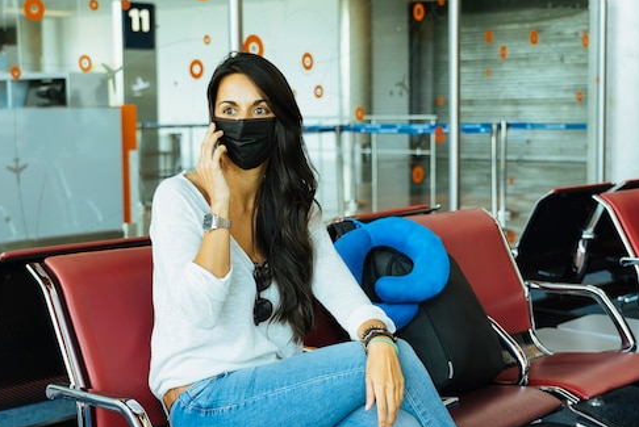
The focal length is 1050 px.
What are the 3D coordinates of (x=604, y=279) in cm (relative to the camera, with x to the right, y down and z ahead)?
(144, 33, 531)

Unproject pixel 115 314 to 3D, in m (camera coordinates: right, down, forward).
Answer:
(-0.46, 0.23, 2.37)

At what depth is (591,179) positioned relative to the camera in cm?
684

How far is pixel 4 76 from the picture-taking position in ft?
14.4

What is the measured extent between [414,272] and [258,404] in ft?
2.59

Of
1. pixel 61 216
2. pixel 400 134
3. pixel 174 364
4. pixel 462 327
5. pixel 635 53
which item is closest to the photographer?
pixel 174 364

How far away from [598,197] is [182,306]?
234cm

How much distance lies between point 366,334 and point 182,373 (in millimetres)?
405

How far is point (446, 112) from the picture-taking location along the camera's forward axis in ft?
18.0

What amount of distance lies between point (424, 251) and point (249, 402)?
86 centimetres

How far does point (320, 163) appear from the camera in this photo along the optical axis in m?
5.18

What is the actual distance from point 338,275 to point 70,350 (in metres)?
0.63

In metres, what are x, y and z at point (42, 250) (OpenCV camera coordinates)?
(-0.64, 0.09, 2.42)

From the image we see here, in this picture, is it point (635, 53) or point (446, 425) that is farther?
point (635, 53)

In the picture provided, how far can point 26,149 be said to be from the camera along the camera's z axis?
4.53 m

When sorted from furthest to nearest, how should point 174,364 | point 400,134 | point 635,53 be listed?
point 635,53, point 400,134, point 174,364

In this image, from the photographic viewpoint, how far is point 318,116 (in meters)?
5.02

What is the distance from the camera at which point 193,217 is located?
7.34 feet

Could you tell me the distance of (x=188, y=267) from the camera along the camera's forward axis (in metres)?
2.13

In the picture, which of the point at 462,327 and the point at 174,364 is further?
the point at 462,327

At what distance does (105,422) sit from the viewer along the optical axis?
2272mm

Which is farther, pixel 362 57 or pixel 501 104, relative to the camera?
pixel 501 104

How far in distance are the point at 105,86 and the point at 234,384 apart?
8.94ft
